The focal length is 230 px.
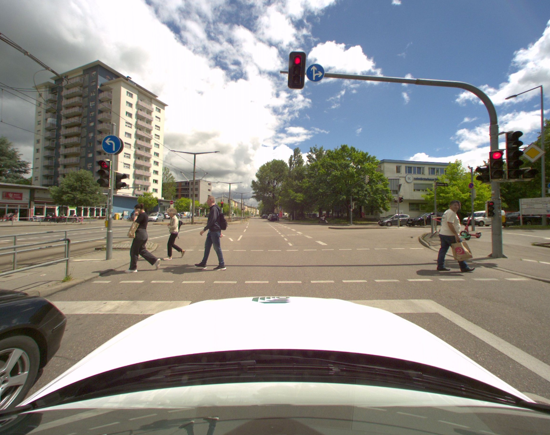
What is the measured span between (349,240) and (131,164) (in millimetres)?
67264

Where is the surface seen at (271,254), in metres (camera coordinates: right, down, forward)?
(-0.13, 1.28, 8.24)

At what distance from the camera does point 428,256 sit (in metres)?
7.56

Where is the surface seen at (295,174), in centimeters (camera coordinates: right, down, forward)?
(486, -972, 5290)

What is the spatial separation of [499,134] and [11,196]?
61247mm

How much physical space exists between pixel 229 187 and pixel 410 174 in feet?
133

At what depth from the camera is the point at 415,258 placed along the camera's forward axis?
7.24 m

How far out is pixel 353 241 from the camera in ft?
37.5

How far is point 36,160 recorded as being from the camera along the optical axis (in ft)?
217

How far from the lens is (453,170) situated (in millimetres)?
38534

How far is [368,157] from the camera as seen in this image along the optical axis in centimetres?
3340

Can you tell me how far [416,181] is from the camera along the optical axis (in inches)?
1607

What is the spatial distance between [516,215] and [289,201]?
30.5 m

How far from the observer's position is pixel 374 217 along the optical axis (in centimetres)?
4291

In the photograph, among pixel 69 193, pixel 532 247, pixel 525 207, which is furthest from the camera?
pixel 69 193

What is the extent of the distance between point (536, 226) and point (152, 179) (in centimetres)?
7587

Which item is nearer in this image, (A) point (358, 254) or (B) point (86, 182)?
(A) point (358, 254)

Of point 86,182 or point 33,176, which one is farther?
point 33,176

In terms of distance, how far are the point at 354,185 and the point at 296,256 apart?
91.2ft

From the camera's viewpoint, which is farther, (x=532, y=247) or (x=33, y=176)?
(x=33, y=176)

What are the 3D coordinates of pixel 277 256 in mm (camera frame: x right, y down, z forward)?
(84, 1295, 7802)

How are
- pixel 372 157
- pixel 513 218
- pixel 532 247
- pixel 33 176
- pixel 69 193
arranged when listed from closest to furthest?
pixel 532 247
pixel 513 218
pixel 372 157
pixel 69 193
pixel 33 176

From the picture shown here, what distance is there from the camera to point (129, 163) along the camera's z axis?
2389 inches
